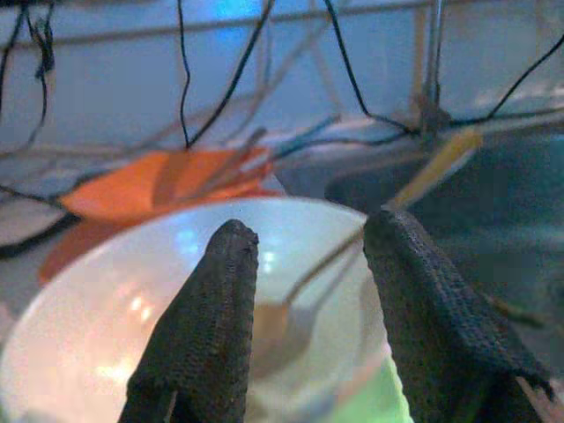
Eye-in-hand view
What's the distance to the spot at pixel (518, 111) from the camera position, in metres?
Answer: 0.634 metres
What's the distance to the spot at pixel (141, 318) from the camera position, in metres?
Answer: 0.191 metres
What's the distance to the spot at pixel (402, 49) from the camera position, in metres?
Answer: 0.539 metres
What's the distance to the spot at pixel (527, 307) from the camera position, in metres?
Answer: 0.491 metres
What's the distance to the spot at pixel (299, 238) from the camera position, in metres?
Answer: 0.206 metres
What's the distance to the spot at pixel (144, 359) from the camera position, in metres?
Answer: 0.060 metres
